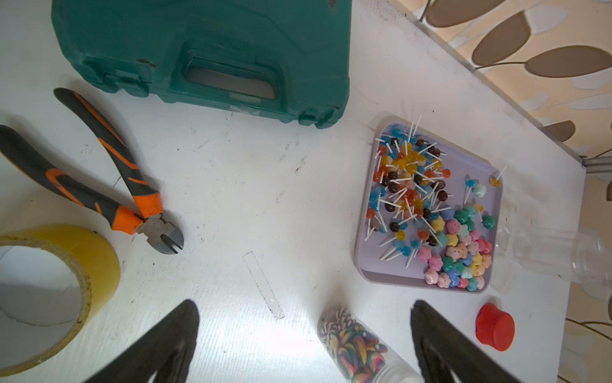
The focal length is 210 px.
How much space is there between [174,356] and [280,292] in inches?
7.59

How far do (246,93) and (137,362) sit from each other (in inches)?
8.06

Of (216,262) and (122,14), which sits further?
(216,262)

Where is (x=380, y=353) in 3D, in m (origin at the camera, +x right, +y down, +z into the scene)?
(0.073, 0.148, 0.208)

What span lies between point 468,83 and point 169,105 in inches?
19.05

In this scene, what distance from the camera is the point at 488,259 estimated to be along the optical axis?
15.49 inches

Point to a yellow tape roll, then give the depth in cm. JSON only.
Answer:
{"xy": [102, 261], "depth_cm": 18.1}

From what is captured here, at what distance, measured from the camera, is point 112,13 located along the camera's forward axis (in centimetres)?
15.8

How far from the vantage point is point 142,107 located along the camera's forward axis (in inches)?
8.29

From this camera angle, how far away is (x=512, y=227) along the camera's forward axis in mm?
449

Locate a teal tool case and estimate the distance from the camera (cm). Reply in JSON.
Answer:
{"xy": [199, 56], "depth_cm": 19.6}

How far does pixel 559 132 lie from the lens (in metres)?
0.532

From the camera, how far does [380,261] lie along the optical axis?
1.040 ft

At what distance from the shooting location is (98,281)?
16.9cm

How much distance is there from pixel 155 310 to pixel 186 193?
0.373 feet

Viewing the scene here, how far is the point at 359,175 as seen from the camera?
0.305 m

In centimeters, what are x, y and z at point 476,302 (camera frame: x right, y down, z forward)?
(32.6, 19.9, 40.6)

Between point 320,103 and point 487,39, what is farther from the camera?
point 487,39

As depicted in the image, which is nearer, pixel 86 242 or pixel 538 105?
pixel 86 242
